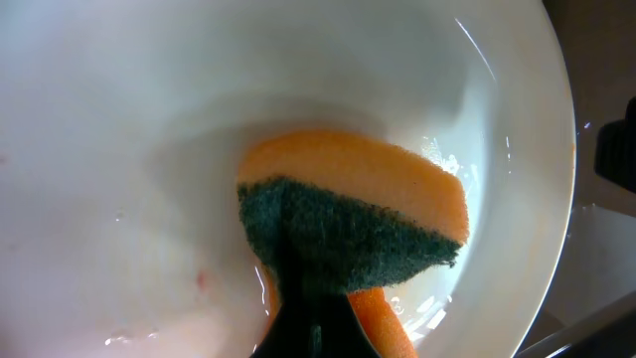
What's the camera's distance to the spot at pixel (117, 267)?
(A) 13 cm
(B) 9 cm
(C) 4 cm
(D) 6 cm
B
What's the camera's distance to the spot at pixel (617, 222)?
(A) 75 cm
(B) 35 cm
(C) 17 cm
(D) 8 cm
C
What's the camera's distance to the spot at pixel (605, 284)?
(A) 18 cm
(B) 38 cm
A
